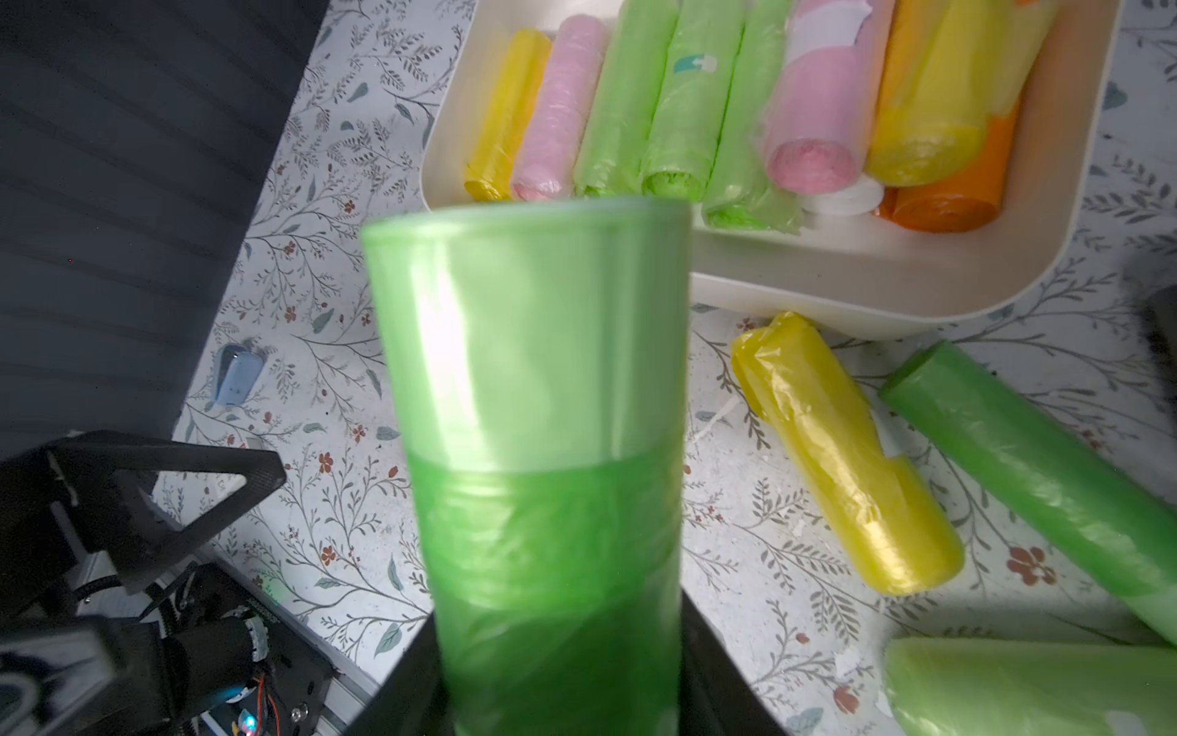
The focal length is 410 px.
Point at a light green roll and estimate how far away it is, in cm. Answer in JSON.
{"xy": [705, 44], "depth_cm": 27.4}
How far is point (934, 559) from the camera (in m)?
0.194
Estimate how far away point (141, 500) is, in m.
0.168
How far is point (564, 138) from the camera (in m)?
0.302
